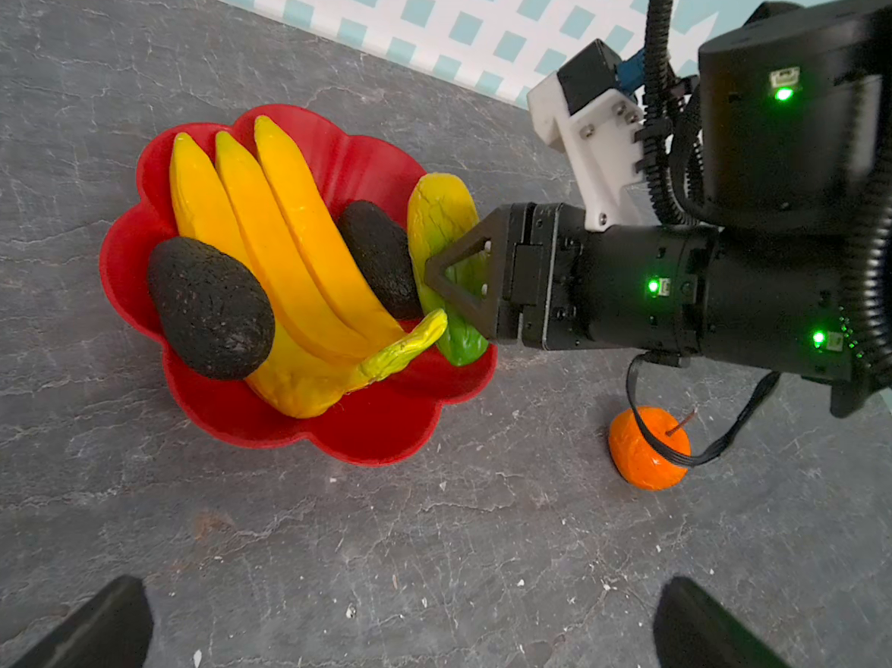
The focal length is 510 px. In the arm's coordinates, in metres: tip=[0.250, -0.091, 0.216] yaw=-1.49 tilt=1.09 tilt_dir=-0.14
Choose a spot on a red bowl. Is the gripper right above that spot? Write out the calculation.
Red bowl: pixel (377, 427)
Going straight down, the gripper lands at: (231, 655)
Gap right in the picture ~ 0.062 m
Gap up in the picture ~ 0.106 m
Picture right, in the arm's axes = (cos(yaw), sin(yaw)) = (cos(-1.49), sin(-1.49)) = (0.081, -0.997)
Picture up, in the arm's axes = (-sin(yaw), cos(yaw)) = (0.997, 0.081)
Move = gap right * picture right + gap up * picture up = 0.062 * (0.081, -0.997) + 0.106 * (0.997, 0.081) = (0.111, -0.053) m
Goal = tip + move = (0.250, -0.091) + (0.111, -0.053) = (0.361, -0.144) m
Distance to move = sqrt(0.111**2 + (-0.053)**2) = 0.123 m
Lined up (within 0.02 m)? 0.123 >= 0.02, so no
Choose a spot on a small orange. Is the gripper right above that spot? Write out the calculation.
Small orange: pixel (645, 468)
Going straight down, the gripper lands at: (231, 655)
Gap right in the picture ~ 0.283 m
Gap up in the picture ~ 0.112 m
Picture right, in the arm's axes = (cos(yaw), sin(yaw)) = (cos(-1.49), sin(-1.49)) = (0.081, -0.997)
Picture up, in the arm's axes = (-sin(yaw), cos(yaw)) = (0.997, 0.081)
Move = gap right * picture right + gap up * picture up = 0.283 * (0.081, -0.997) + 0.112 * (0.997, 0.081) = (0.135, -0.273) m
Goal = tip + move = (0.250, -0.091) + (0.135, -0.273) = (0.385, -0.364) m
Distance to move = sqrt(0.135**2 + (-0.273)**2) = 0.305 m
Lined up (within 0.02 m)? 0.305 >= 0.02, so no
